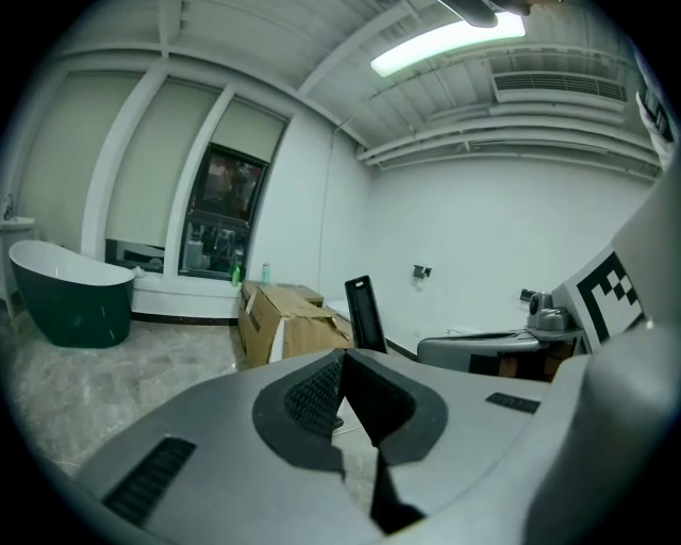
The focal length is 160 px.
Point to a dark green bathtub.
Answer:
[69,302]

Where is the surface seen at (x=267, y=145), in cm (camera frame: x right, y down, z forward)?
(-87.3, -144.0, 149.3)

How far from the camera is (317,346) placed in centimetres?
82.7

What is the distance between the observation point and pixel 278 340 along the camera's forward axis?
2.260 feet

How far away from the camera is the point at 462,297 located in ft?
4.531

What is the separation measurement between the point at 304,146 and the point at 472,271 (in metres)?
2.313

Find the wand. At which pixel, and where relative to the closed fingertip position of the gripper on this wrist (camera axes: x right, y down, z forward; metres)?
[366,314], offset (0.026, 0.011, 0.112)

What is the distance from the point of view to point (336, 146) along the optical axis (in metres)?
1.875

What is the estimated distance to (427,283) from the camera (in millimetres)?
1659

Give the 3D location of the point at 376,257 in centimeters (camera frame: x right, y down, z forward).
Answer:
(46.1, -16.5, 218.4)

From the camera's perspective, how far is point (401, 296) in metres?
1.856

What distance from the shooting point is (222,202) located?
1.425 meters

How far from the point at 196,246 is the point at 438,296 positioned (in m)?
2.626

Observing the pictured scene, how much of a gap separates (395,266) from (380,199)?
1043 mm

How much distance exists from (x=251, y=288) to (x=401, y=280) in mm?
1614

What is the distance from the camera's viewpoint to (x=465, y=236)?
4.637 ft

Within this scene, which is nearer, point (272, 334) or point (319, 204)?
point (272, 334)

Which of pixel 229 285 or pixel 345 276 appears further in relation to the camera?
pixel 345 276

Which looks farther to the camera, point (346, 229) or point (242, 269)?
point (346, 229)
